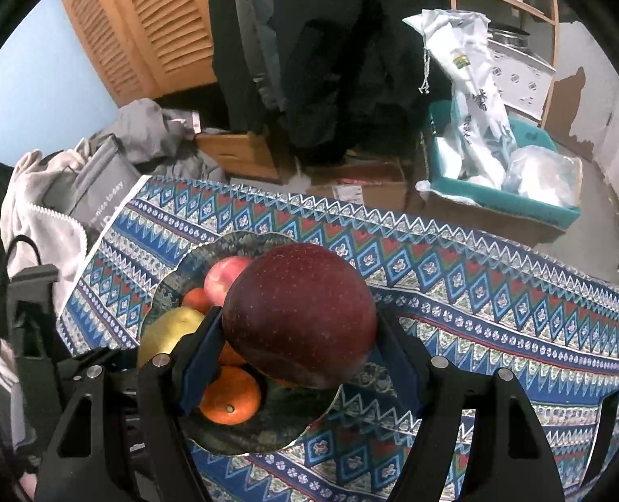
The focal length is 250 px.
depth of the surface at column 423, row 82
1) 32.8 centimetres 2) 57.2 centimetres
1)
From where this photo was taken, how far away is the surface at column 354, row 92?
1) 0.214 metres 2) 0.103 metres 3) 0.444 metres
3)
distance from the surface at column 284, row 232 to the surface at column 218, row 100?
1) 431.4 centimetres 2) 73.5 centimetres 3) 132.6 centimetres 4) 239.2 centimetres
2)
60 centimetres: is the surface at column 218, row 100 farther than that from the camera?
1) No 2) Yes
2)
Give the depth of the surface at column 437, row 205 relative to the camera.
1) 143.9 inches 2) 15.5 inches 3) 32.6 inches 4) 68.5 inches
2)
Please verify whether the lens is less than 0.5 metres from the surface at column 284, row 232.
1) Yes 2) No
1)
